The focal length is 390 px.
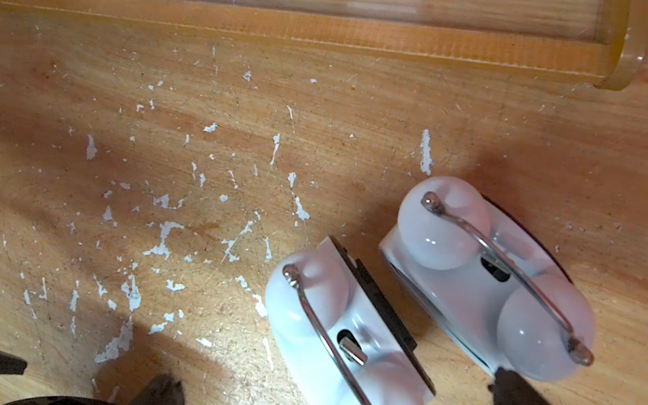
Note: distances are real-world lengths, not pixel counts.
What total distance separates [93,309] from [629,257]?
1.158ft

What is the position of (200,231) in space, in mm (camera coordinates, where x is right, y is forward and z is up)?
(-87, 283, -18)

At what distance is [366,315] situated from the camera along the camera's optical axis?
0.543 feet

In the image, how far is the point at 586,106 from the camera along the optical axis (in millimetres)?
232

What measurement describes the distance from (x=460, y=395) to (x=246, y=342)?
13.6 centimetres

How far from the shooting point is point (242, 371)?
26.8 centimetres

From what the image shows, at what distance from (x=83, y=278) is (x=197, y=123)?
0.137 metres

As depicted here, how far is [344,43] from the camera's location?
0.809ft

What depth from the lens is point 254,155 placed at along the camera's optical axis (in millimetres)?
280

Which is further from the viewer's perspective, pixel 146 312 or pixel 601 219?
pixel 146 312

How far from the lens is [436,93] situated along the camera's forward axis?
255 mm

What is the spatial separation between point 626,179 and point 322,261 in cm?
19.0

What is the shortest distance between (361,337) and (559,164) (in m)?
0.162

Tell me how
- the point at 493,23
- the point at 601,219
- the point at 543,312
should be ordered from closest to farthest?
1. the point at 543,312
2. the point at 601,219
3. the point at 493,23

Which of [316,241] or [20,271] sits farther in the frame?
[20,271]

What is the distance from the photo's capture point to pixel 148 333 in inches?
11.23

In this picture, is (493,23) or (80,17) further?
(80,17)

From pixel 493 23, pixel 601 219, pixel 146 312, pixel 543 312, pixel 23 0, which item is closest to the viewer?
pixel 543 312

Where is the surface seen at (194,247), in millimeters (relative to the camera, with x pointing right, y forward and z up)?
(-91, 283, -28)

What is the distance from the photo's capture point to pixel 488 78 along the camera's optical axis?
0.247 m

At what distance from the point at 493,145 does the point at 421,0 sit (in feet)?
0.348

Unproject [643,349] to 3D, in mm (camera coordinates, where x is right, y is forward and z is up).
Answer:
(176, 216, -74)

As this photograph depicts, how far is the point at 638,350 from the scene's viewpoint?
0.709 ft
